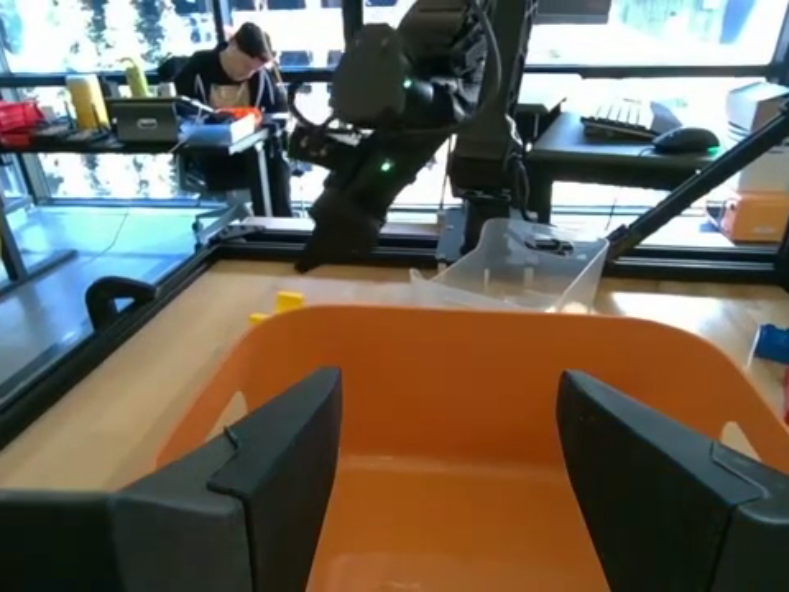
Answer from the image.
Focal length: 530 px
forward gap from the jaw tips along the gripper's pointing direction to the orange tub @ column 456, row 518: 17.7 centimetres
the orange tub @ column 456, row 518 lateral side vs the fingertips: Right
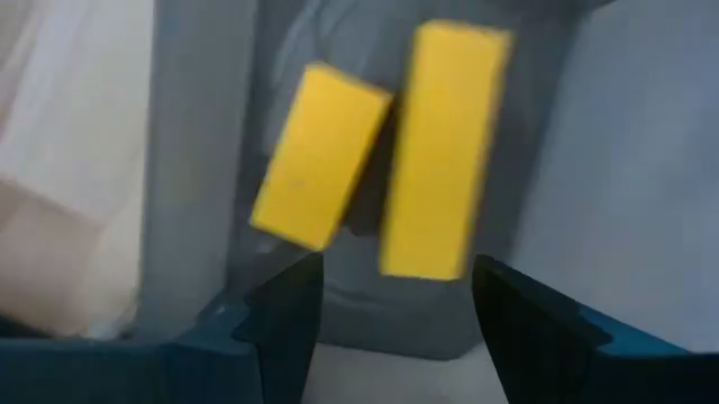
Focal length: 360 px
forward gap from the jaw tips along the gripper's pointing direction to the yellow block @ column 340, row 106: 3.8 centimetres
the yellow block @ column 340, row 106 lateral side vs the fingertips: Left
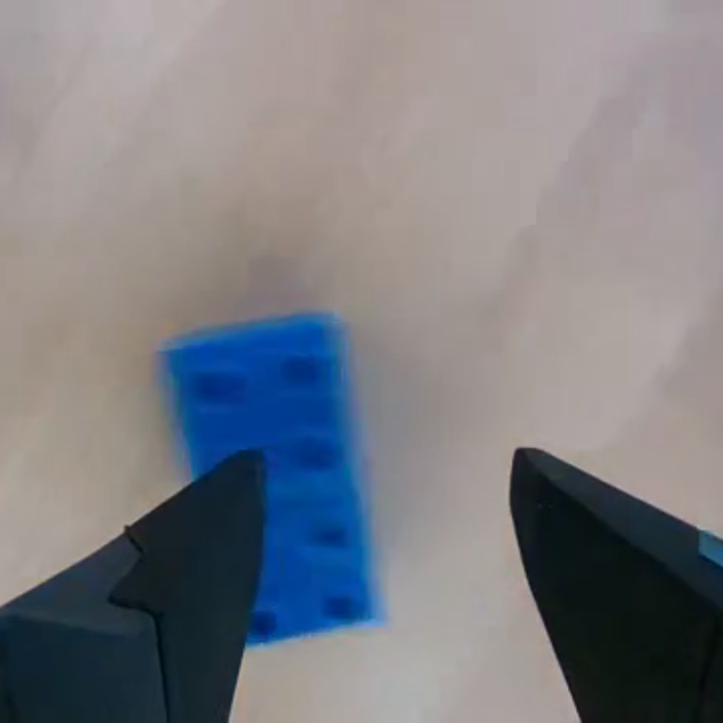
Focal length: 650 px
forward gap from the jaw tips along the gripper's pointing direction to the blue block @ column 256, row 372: 1.6 centimetres
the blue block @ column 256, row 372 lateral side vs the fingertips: Left
